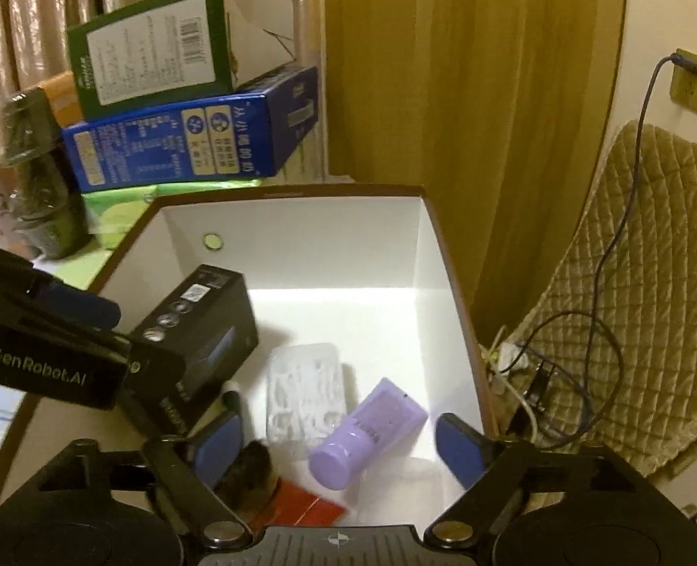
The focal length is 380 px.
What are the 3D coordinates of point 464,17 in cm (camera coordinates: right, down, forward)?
(17.1, -39.6, 46.1)

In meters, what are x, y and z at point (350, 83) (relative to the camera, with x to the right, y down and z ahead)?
(0.004, -0.297, 0.525)

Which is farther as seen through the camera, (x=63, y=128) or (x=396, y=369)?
(x=63, y=128)

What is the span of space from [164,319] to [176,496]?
0.214m

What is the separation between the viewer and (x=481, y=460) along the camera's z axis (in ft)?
0.308

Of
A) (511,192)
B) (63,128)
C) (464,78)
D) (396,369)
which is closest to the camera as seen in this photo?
(396,369)

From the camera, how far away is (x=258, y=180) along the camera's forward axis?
389 millimetres

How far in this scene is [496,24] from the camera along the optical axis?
1.528 feet

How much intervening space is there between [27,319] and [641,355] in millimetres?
614

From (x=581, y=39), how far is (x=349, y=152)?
0.450 m

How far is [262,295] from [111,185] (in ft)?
0.811

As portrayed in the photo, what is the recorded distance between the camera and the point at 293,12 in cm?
47.6

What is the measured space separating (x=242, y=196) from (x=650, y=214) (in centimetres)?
52.7

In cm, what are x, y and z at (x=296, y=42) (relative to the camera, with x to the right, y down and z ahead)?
(-7.5, -36.6, 50.8)

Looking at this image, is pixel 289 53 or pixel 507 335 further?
pixel 507 335

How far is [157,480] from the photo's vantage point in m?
0.069

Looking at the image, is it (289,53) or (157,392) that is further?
(289,53)

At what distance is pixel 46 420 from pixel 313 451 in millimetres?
173

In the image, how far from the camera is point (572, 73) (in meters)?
0.507

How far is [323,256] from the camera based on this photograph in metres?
0.370

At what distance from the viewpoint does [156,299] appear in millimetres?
324

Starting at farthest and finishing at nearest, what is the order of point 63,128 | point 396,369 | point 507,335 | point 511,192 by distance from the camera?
1. point 507,335
2. point 511,192
3. point 63,128
4. point 396,369

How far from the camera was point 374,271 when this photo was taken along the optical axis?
379 millimetres
